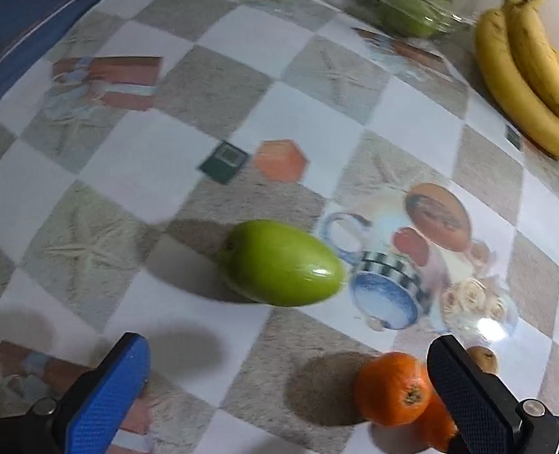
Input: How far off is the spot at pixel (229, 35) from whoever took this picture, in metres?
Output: Roughly 0.217 m from the viewpoint.
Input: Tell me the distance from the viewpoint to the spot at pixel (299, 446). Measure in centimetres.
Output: Estimated at 13.8 cm.
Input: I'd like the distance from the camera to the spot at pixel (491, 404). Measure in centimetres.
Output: Somewhere near 6.5 cm.
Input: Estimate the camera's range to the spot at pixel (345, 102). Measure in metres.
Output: Close to 0.211 m.
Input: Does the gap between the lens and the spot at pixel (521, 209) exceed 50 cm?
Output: No
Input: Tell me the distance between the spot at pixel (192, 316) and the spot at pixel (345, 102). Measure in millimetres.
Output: Just about 163 mm.
